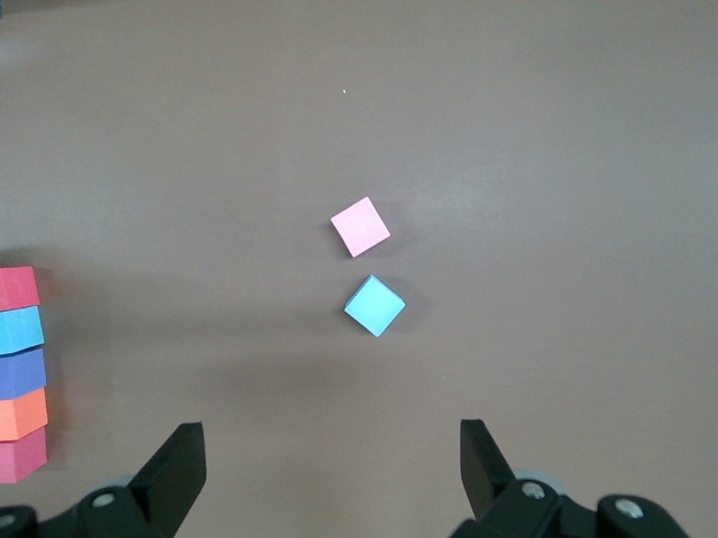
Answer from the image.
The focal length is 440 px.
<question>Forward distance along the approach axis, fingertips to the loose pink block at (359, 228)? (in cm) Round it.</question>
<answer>43</answer>
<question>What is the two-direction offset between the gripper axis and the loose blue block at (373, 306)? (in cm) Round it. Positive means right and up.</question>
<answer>[3, -4]</answer>
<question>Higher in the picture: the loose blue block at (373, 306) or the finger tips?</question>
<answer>the loose blue block at (373, 306)</answer>
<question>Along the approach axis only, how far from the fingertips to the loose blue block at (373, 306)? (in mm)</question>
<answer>429</answer>
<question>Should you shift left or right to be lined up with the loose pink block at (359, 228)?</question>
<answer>right</answer>
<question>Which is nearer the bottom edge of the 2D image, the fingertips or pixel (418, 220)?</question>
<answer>the fingertips</answer>
